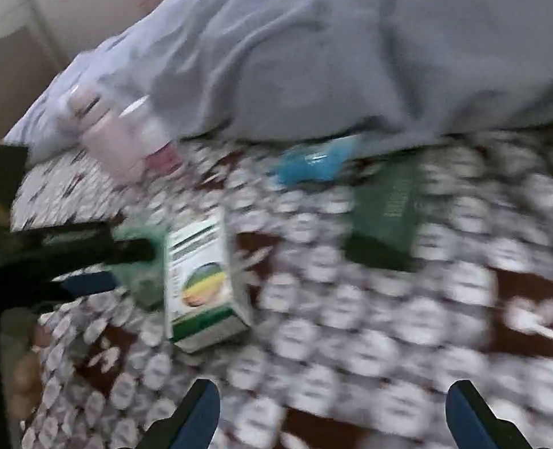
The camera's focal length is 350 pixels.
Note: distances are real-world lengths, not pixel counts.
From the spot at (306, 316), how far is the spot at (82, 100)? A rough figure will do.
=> About 41 cm
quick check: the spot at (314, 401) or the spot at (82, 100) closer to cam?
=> The spot at (314, 401)
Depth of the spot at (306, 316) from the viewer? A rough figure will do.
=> About 21 cm
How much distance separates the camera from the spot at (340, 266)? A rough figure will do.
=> About 22 cm
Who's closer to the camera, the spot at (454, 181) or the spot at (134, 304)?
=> The spot at (454, 181)
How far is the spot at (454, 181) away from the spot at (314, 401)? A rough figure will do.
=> About 17 cm
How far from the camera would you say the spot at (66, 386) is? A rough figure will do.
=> About 24 cm
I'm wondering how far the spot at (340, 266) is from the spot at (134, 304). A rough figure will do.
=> About 18 cm
